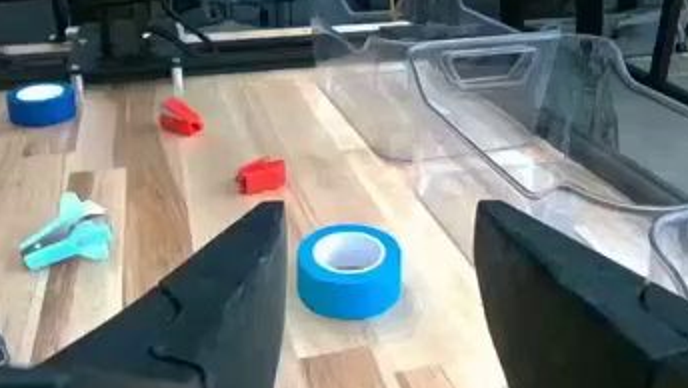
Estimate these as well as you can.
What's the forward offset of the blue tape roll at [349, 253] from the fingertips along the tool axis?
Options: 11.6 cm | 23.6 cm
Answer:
23.6 cm
